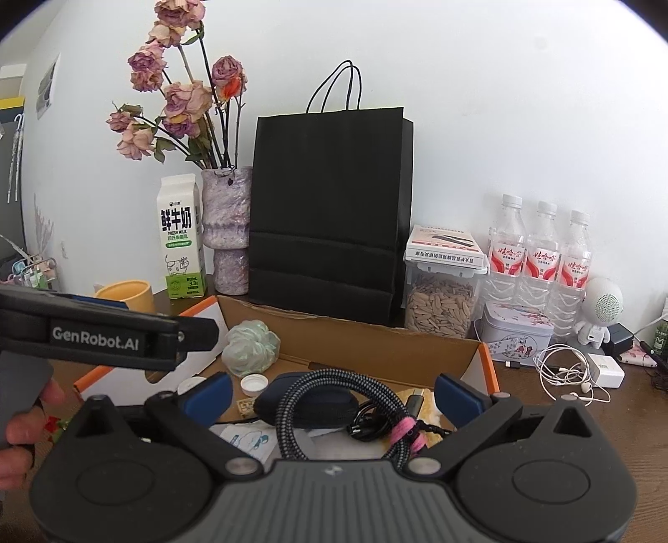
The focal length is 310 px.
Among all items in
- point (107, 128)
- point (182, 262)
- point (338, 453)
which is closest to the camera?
point (338, 453)

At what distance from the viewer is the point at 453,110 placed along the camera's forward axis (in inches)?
16.39

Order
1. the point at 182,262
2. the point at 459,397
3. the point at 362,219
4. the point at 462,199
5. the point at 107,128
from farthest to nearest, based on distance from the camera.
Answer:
the point at 107,128 → the point at 182,262 → the point at 462,199 → the point at 362,219 → the point at 459,397

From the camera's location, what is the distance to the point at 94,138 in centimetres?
77.5

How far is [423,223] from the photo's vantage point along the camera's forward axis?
50.1cm

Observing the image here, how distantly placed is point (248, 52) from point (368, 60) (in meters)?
0.28

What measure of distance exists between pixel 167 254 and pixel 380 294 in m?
0.39

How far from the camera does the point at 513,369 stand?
1.211 ft

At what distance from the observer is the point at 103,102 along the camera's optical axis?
2.312ft

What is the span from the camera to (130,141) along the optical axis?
1.303 ft

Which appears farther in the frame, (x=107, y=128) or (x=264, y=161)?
(x=107, y=128)

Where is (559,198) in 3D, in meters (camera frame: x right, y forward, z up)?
(0.369, 0.393, 0.170)

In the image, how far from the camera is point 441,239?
1.297 ft

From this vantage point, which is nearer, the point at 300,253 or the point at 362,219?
the point at 362,219

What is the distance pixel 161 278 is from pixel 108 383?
2.231 ft

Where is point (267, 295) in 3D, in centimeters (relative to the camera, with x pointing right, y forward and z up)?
(-11.7, 53.5, 1.1)

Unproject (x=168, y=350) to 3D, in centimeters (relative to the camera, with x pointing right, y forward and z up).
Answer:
(-6.2, 10.3, -1.8)

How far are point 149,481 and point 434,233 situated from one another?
453 millimetres

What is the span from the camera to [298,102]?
0.50m

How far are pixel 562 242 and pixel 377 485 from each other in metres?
0.51

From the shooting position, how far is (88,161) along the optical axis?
0.82 m

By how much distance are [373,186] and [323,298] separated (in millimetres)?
189

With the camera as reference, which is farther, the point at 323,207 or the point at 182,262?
the point at 182,262
